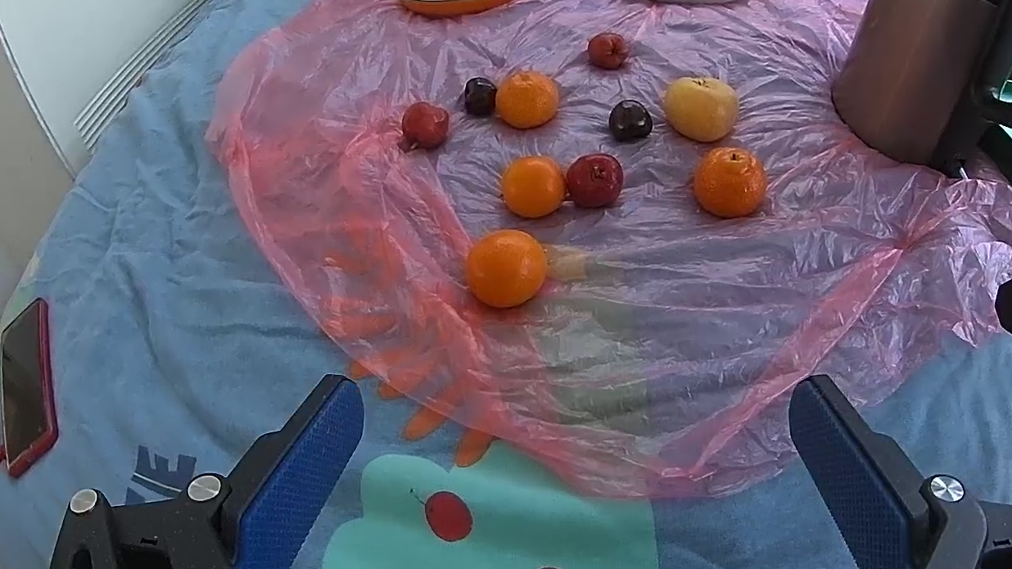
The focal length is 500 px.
### To set a cup down as far from the yellow apple at (699,104) as possible, which side of the image should it go on, right or left?
left

### Which sits closer to the frame's right border: the yellow apple at (699,104) or the orange at (508,263)?
the yellow apple

